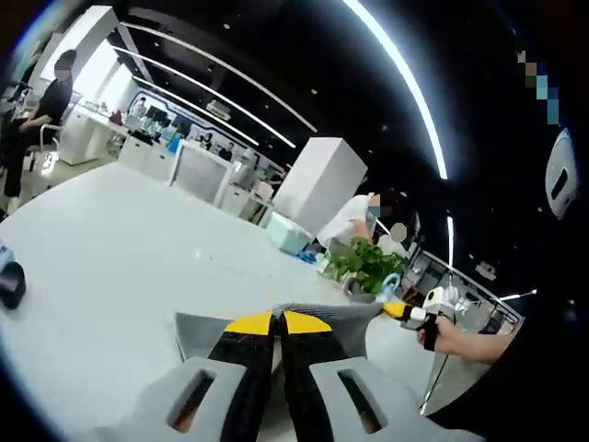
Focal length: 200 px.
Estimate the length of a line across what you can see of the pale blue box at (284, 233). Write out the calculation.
Real span ~ 24.6 cm
Edge pixels: (268, 221), (303, 248)
Apparent span = sqrt((303 - 268)**2 + (248 - 221)**2) = 44 px
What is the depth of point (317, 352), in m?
0.07
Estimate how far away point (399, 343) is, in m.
0.54
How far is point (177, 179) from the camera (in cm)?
115.0
